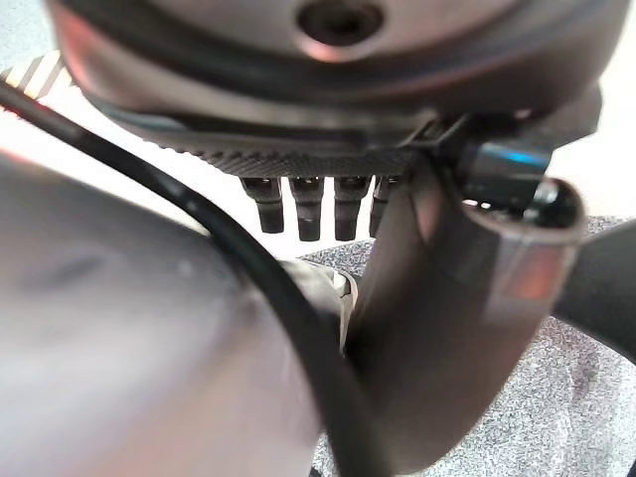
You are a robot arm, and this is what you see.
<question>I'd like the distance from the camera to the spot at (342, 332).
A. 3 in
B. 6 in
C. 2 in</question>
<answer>A</answer>
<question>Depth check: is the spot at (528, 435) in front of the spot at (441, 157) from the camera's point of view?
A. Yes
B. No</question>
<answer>B</answer>
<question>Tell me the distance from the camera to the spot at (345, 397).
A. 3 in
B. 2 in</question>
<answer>A</answer>
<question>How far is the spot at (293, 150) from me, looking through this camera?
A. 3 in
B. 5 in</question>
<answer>A</answer>
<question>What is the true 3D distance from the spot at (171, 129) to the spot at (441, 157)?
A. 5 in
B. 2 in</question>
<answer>B</answer>
